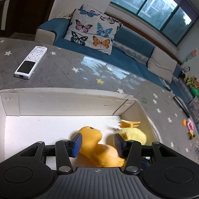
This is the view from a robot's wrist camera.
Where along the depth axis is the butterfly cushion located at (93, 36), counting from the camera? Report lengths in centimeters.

About 126.6cm.

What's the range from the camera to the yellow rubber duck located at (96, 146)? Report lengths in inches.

I'd say 6.6in.

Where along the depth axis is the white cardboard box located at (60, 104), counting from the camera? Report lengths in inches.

Roughly 7.7in from the viewpoint.

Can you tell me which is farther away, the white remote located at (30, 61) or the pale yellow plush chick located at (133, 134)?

Looks like the white remote.

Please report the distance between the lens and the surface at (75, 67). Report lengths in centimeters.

35.6cm from the camera.

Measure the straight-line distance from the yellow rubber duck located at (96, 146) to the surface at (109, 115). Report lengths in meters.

I get 0.119m.

